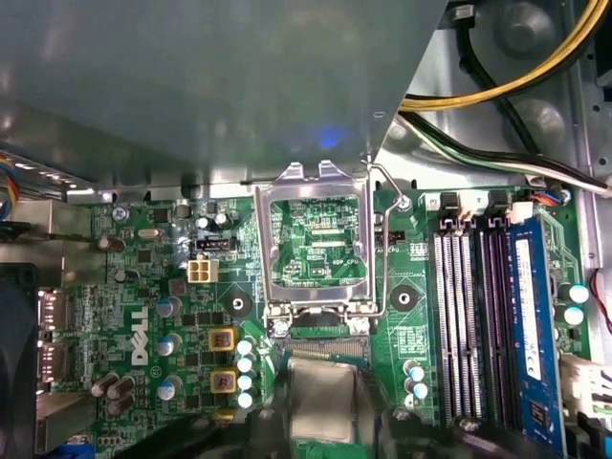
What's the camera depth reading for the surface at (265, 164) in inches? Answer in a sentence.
The depth at the surface at (265, 164) is 6.2 in.
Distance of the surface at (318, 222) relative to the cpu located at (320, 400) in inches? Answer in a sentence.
The surface at (318, 222) lies at a distance from the cpu located at (320, 400) of about 3.1 in.
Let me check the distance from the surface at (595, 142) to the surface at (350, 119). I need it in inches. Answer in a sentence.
The surface at (595, 142) and the surface at (350, 119) sit about 5.6 in from each other.
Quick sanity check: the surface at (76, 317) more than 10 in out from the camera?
no
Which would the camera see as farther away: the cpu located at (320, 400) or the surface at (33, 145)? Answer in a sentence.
Comparing the surface at (33, 145) and the cpu located at (320, 400), the more distant object is the cpu located at (320, 400).
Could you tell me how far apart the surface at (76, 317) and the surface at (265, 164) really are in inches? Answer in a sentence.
distance from the surface at (76, 317) to the surface at (265, 164) is roughly 4.5 in
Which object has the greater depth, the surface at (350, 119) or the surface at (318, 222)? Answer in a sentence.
Between the surface at (350, 119) and the surface at (318, 222), the object deeper in the scene is the surface at (318, 222).
